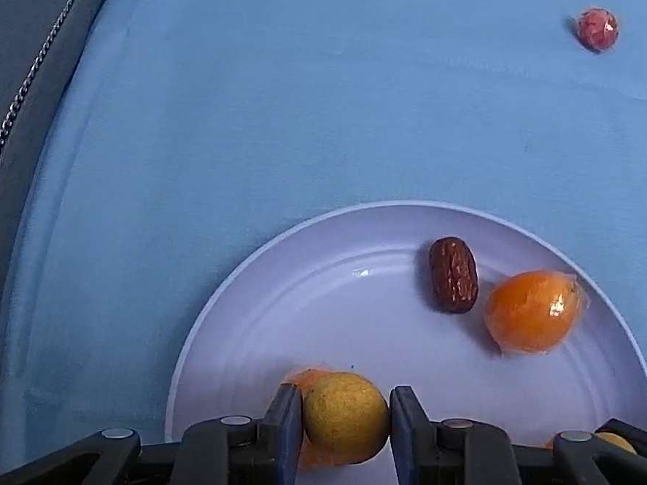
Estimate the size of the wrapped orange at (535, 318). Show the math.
Actual size ≈ 3.4 cm
Endpoints: (535, 270), (535, 354)
Apparent size = 354 − 270 = 84 px
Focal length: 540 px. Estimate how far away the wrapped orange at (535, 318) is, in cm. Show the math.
Depth = focal length × actual size ÷ apparent size = 540 × 3.4 ÷ 84 = 21.9 cm
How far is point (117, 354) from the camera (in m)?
0.206
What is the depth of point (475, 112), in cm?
30.1
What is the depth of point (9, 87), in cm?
21.4
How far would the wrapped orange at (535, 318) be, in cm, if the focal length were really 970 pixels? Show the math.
Depth = focal length × actual size ÷ apparent size = 970 × 3.4 ÷ 84 = 39.3 cm
